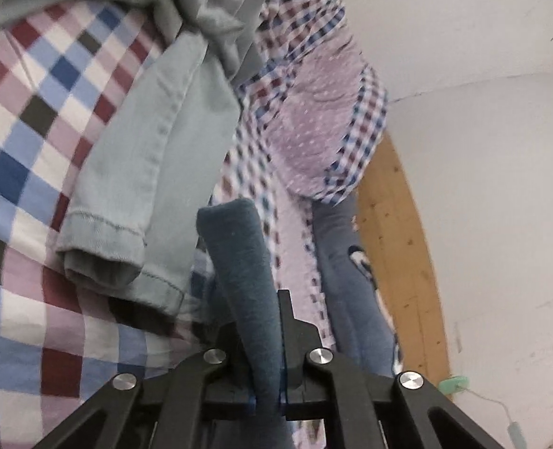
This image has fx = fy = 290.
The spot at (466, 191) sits 114.8 centimeters from the camera.
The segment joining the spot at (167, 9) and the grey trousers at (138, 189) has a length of 22.9 centimeters.
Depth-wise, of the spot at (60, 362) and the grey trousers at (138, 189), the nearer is the spot at (60, 362).
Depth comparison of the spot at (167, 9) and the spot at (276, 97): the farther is the spot at (276, 97).
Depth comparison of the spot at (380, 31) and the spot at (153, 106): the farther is the spot at (380, 31).
